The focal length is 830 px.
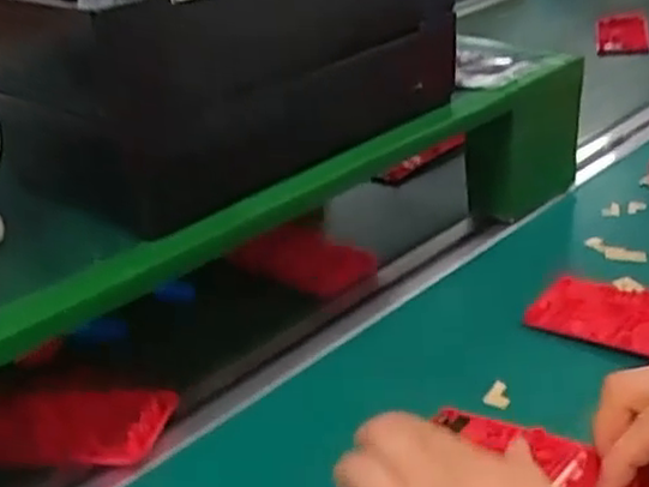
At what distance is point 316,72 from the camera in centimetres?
47.5

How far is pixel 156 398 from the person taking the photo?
1.496 ft

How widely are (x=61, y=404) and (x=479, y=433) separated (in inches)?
9.24

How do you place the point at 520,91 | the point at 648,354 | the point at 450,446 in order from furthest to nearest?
the point at 520,91 → the point at 648,354 → the point at 450,446

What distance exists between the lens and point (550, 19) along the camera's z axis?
3.970ft

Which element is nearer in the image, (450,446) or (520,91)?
(450,446)

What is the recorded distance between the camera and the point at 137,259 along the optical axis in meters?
0.408

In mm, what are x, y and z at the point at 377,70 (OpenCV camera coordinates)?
(32, -100, 507)

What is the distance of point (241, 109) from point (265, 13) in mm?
51

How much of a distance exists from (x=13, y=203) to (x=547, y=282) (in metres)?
0.334

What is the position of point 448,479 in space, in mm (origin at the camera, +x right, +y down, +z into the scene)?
(50, 94, 322)

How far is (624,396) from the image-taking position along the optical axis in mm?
349

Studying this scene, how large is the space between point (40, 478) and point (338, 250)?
0.857 ft

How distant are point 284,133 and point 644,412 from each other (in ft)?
0.821

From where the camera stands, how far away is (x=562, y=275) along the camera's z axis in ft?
1.845

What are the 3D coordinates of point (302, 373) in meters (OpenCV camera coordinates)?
(-0.012, 0.079, 0.496)

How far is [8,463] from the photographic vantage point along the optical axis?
0.435 m

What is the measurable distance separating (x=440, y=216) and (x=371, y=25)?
195 mm

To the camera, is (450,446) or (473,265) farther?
(473,265)

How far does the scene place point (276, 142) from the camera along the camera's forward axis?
1.600 feet

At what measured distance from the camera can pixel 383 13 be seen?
506 mm

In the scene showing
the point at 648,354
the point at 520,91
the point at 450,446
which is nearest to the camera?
the point at 450,446
